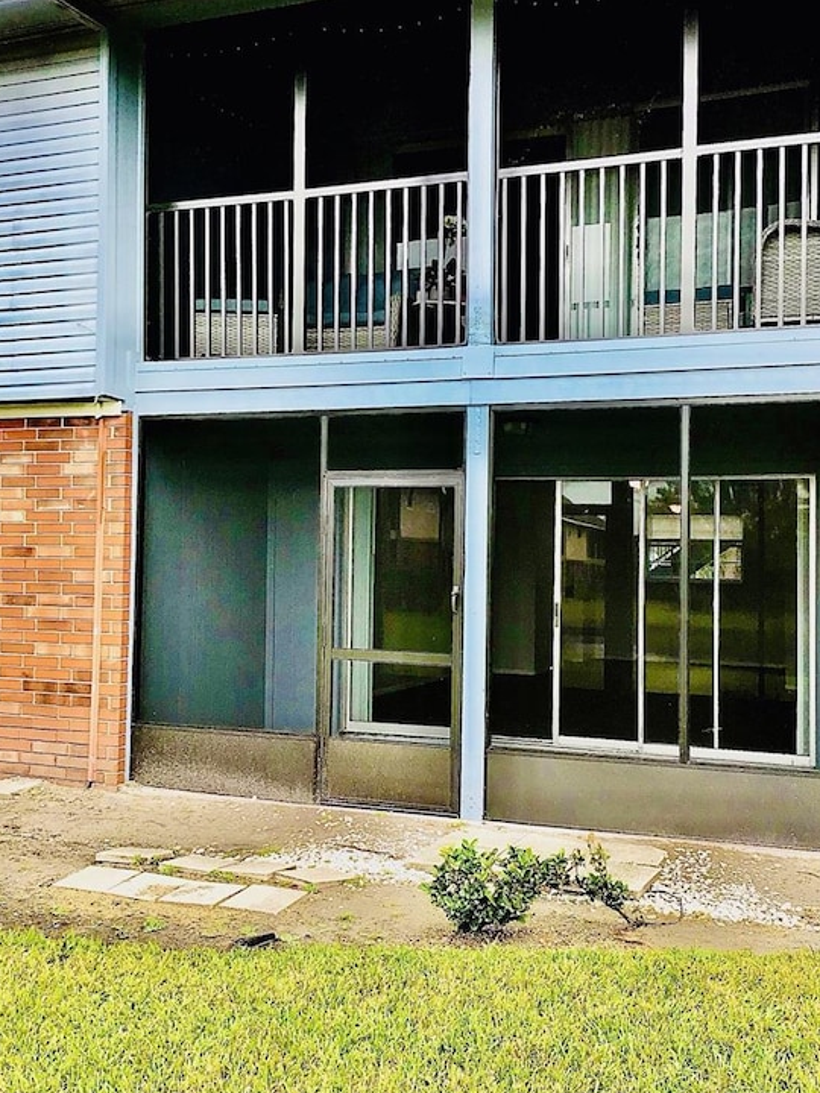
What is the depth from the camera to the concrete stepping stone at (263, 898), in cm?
504.3
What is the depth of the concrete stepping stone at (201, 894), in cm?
509.6
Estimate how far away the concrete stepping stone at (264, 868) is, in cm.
550.8
